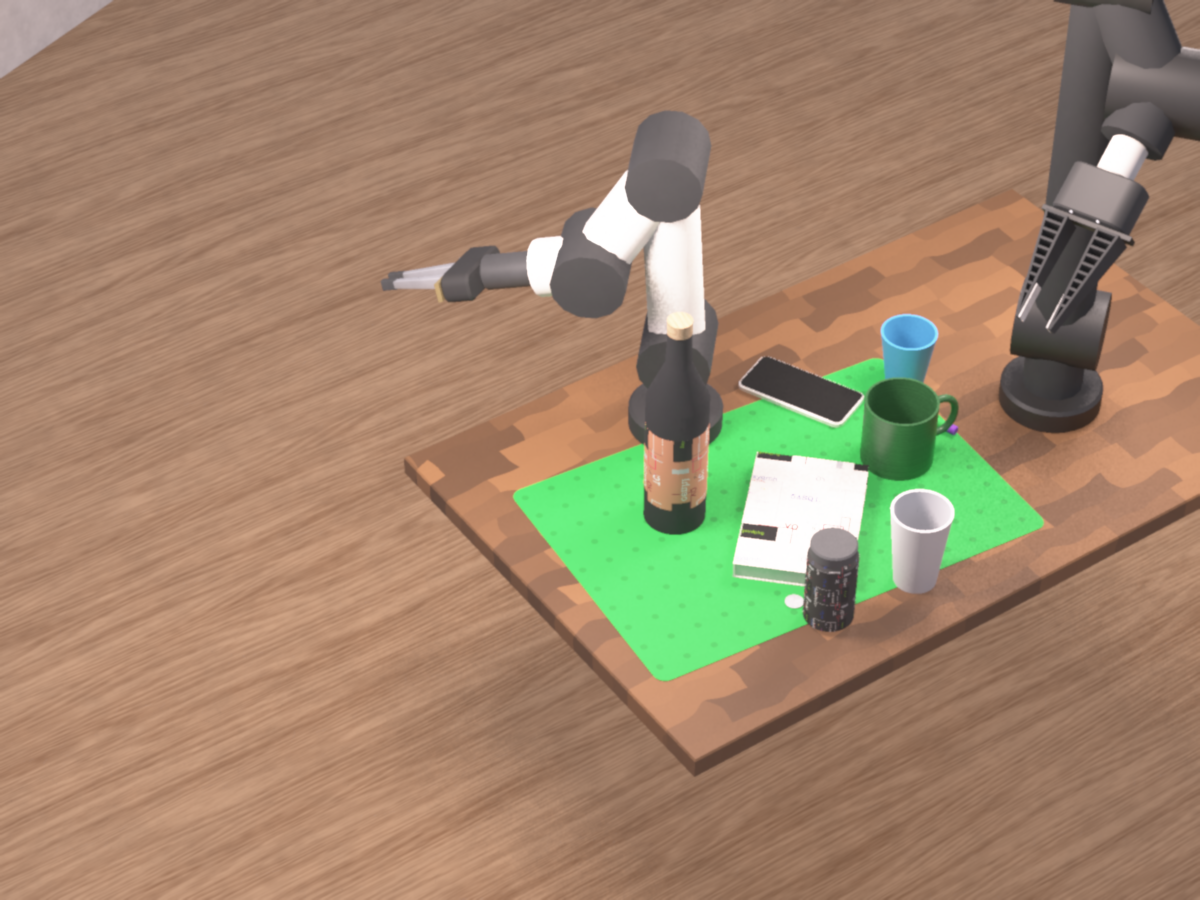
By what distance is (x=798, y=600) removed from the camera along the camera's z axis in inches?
123.44

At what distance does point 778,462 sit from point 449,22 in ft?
7.504

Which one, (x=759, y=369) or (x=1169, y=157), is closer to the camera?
(x=759, y=369)

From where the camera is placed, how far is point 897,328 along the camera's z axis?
342.3 centimetres

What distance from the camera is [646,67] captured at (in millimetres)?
5219

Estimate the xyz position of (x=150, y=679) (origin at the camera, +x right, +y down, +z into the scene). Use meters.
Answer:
(-0.670, 0.342, 3.989)

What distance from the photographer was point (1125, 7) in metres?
2.908

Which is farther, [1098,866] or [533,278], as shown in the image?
[1098,866]

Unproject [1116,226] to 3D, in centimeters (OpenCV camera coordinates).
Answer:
(56.3, -24.4, 292.0)

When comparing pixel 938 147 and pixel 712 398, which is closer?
pixel 712 398

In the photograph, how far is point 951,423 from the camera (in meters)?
3.326

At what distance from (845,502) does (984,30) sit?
7.619 feet

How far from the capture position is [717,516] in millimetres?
3246

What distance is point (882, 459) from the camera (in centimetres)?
328.0

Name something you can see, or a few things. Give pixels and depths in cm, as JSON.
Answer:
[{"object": "jar", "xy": [831, 579], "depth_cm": 303.5}, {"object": "bottle", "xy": [676, 437], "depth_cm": 311.7}]

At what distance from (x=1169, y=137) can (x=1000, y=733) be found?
48.43 inches

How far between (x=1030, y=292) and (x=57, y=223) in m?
2.392

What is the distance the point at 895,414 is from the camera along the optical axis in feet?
10.956
